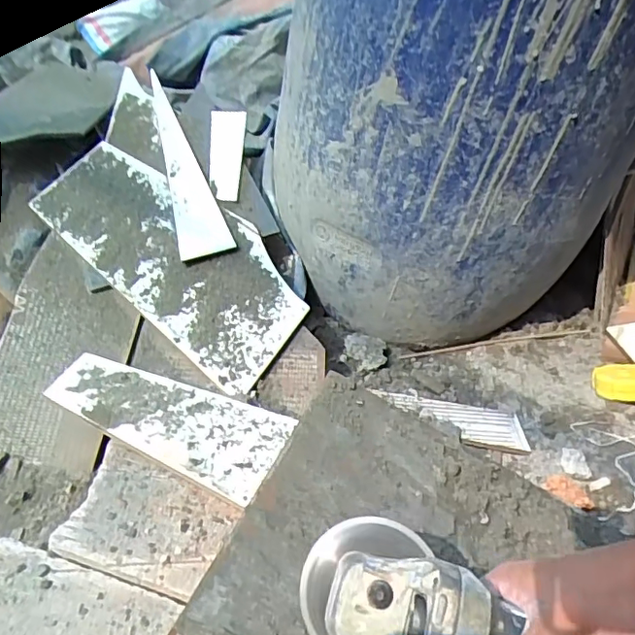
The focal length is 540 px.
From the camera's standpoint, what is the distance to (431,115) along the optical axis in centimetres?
57.0

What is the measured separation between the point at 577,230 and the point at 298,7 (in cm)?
45.3

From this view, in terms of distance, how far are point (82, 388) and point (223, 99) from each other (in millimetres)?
632

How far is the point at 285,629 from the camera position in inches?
14.66

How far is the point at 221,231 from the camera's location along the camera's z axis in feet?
2.372

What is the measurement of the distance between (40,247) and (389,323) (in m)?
0.487

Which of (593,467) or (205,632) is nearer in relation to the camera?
(205,632)

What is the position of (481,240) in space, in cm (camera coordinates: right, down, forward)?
(19.1, -9.0, 63.6)

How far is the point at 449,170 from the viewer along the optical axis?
59.4 centimetres

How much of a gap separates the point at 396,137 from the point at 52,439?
1.657 feet

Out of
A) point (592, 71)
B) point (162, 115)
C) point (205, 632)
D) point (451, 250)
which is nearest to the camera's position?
point (205, 632)

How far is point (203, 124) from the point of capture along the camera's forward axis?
829mm

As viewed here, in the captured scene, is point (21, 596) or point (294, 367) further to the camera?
point (294, 367)

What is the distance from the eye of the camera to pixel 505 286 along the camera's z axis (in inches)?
27.48

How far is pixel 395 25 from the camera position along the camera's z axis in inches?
21.75

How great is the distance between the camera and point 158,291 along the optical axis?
683 mm

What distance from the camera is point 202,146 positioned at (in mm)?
816

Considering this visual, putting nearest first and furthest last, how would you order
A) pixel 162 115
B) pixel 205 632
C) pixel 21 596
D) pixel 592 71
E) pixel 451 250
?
pixel 205 632 < pixel 21 596 < pixel 592 71 < pixel 451 250 < pixel 162 115

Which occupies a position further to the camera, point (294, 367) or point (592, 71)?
point (294, 367)

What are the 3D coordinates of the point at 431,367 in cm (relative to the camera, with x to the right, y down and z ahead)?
(16.0, 7.0, 76.2)

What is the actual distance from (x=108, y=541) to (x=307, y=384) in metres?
0.275

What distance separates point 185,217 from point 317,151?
201 mm

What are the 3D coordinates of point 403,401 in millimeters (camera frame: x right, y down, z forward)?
(109, 107, 693)
